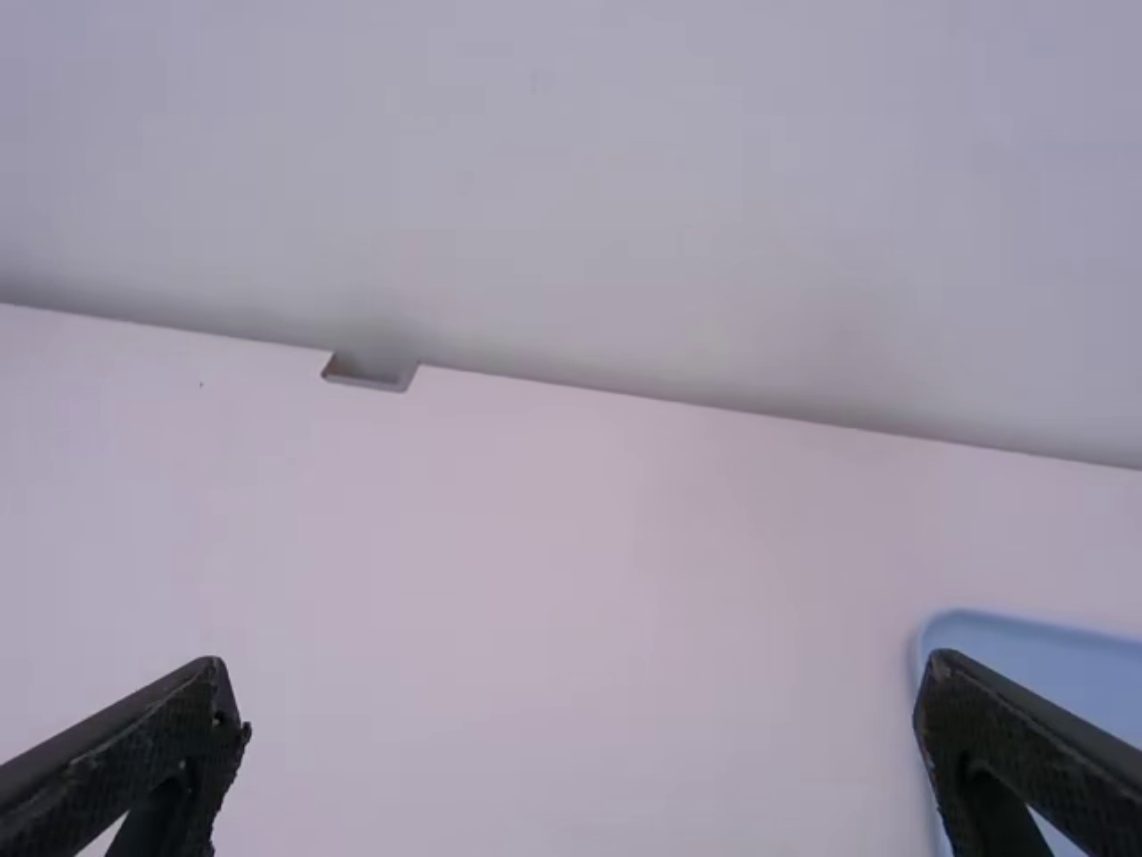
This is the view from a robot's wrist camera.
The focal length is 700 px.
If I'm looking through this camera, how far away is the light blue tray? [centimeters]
In camera coordinates, the light blue tray has a depth of 36.7 cm.
